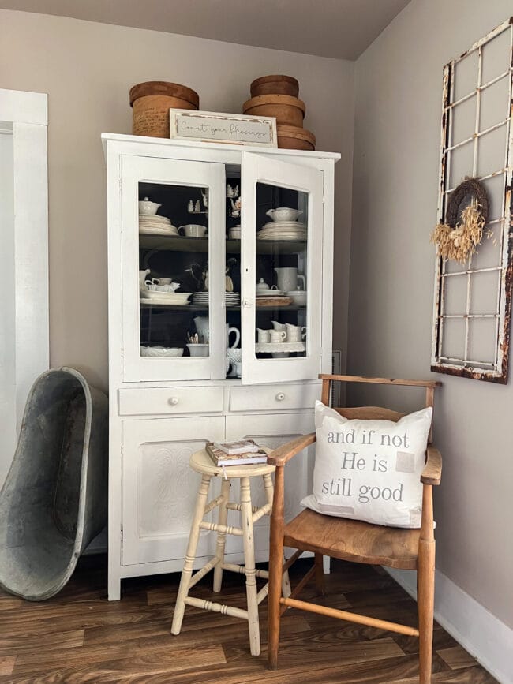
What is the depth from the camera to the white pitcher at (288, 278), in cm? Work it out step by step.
Edges: (276, 280), (305, 280)
True size parallel to the image plane ≈ 12.6 cm
Apparent size = 305 - 276 = 29 px
Focal length ≈ 520 px
Depth = focal length · true size / apparent size = 520 · 12.6 / 29 = 225.9 cm
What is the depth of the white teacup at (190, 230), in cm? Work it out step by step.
Edges: (177, 230), (207, 231)
True size parallel to the image plane ≈ 12.3 cm
Apparent size = √((207 - 177)² + (231 - 230)²) = 30 px
Depth = focal length · true size / apparent size = 520 · 12.3 / 30 = 213.2 cm
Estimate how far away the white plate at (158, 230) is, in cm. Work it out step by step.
Edges: (138, 228), (177, 230)
True size parallel to the image plane ≈ 15.8 cm
Apparent size = √((177 - 138)² + (230 - 228)²) = 39 px
Depth = focal length · true size / apparent size = 520 · 15.8 / 39 = 210.7 cm
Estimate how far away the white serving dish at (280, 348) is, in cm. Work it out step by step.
Edges: (255, 348), (305, 347)
True size parallel to the image plane ≈ 21.4 cm
Apparent size = √((305 - 255)² + (348 - 347)²) = 50 px
Depth = focal length · true size / apparent size = 520 · 21.4 / 50 = 222.6 cm
